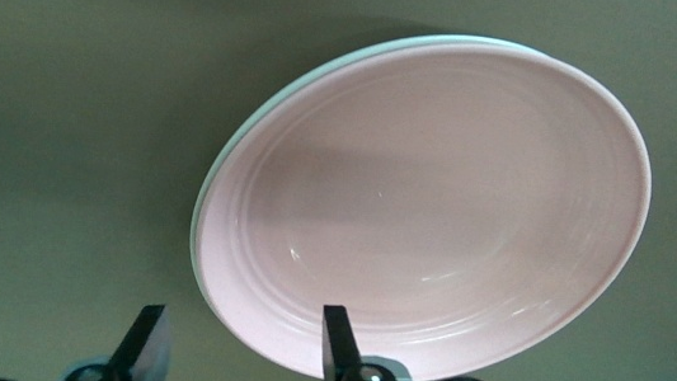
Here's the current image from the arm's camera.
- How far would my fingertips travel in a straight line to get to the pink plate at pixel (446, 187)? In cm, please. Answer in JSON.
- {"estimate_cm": 12.3}
